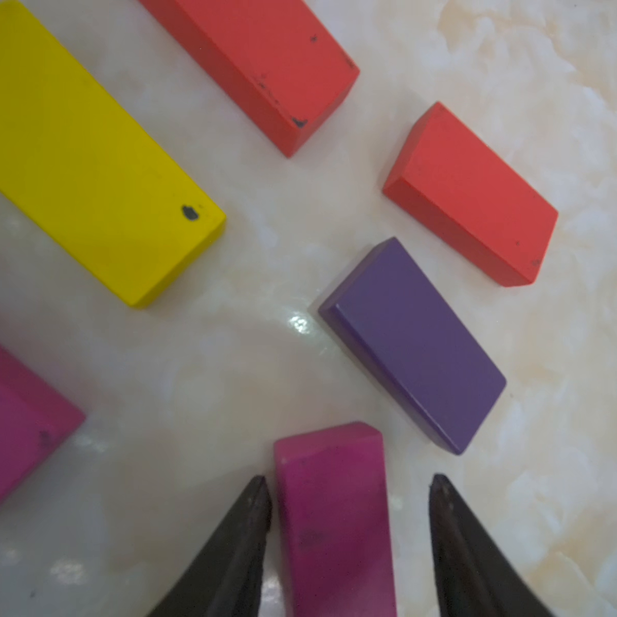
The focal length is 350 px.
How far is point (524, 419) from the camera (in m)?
0.134
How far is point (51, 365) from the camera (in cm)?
8.3
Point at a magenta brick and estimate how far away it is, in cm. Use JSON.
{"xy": [336, 512], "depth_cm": 8.4}
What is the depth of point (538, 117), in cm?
14.6
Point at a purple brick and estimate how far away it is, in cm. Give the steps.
Location: (416, 348)
Edges: (352, 271), (482, 423)
Size in pixels = sqrt((482 - 352)^2 + (423 - 271)^2) = 200 px
Physical size: about 6.1 cm
Distance from the camera = focal length * physical size / size in pixels = 350 * 6.1 / 200 = 10.7 cm
